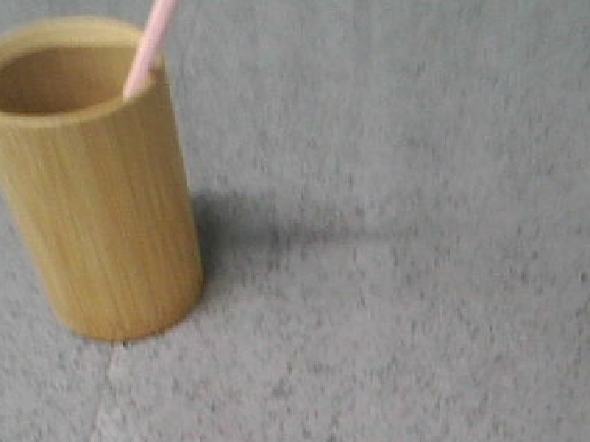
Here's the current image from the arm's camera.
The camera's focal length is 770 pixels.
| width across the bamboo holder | 75 millimetres |
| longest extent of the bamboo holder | 146 millimetres |
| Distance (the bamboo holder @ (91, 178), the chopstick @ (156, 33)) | 61 millimetres |
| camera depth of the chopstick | 288 millimetres |
